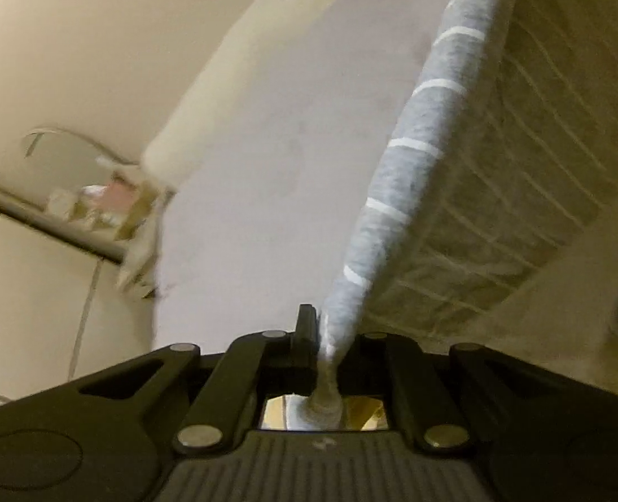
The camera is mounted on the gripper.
How far apart are the spot at pixel (397, 399) and the spot at pixel (260, 461) in real space, point to point? Measure in meters.
0.032 m

How far apart are the spot at pixel (40, 400) and the spot at pixel (392, 27) in real space, point to point? Measure in meters.
0.663 m

How far apart are the spot at pixel (122, 214) and the spot at pixel (337, 358) in real space, point to point? Measure in meters.
1.845 m

The spot at pixel (40, 400) is how far from the camera? Measure in meters.
0.069 m

